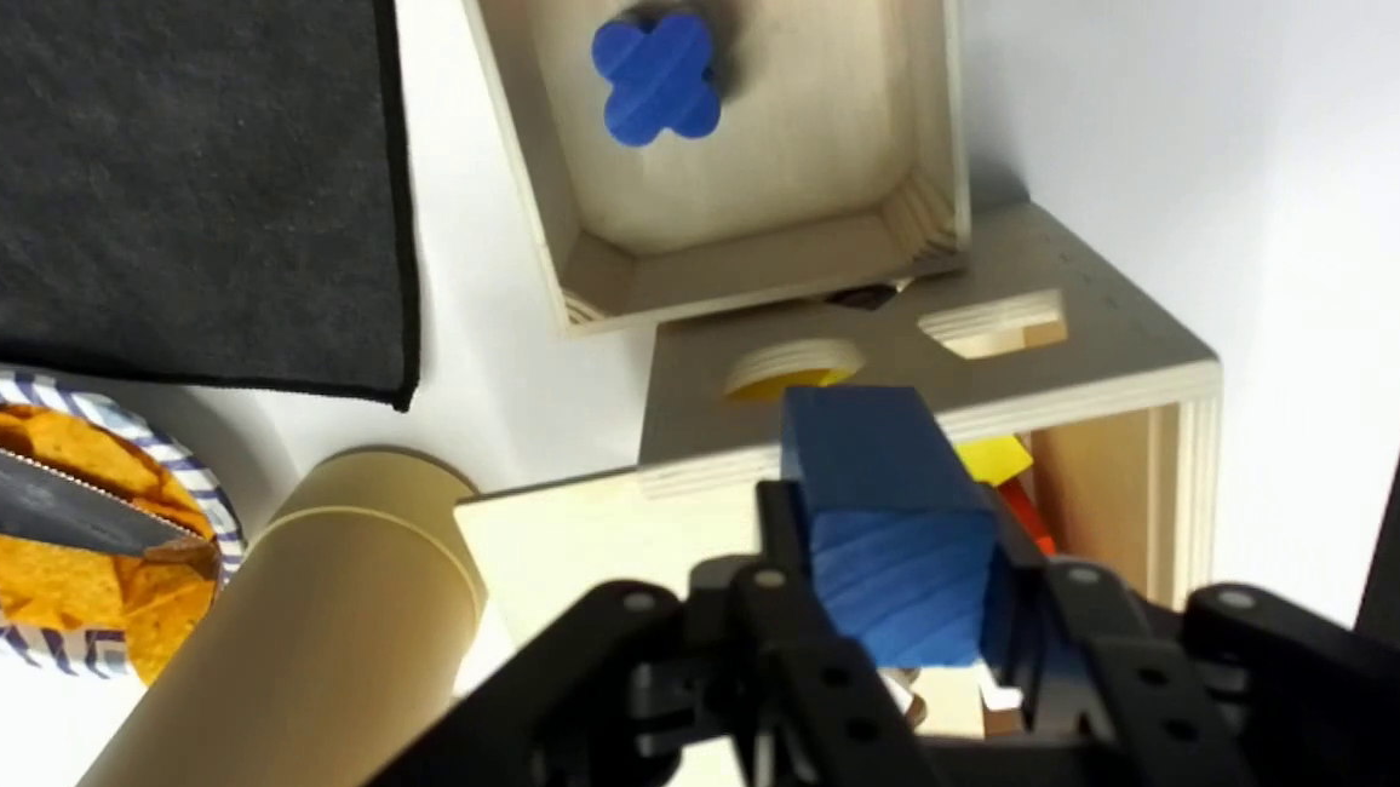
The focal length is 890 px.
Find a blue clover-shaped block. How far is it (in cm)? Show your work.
Location: (657, 79)
Opposite edges: (606, 83), (715, 66)
Size in the image = √((715 − 606)² + (83 − 66)²) = 110 px
Real size ≈ 3.3 cm
Depth = focal length × real size ÷ size in the image = 890 × 3.3 ÷ 110 = 26.7 cm
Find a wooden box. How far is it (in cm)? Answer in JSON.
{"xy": [1118, 338], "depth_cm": 22.1}
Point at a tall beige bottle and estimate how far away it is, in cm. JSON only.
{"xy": [276, 654], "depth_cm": 27.6}
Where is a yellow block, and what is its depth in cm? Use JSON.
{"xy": [994, 459], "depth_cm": 32.7}
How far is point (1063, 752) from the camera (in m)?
0.10
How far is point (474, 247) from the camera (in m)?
0.34
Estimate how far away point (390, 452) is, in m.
0.38
